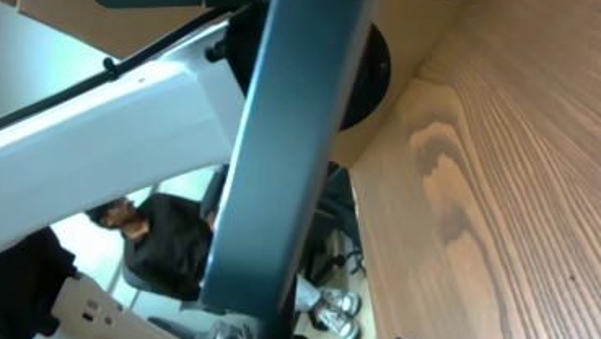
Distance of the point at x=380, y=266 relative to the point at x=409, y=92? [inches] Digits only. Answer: 11.1
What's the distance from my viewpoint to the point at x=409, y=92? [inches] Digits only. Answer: 32.3
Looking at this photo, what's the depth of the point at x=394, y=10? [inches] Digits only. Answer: 30.8
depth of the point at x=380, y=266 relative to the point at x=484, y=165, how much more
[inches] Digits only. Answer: 4.9
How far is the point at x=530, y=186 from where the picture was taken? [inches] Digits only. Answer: 19.4
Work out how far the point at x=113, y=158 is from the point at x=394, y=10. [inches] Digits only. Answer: 24.6
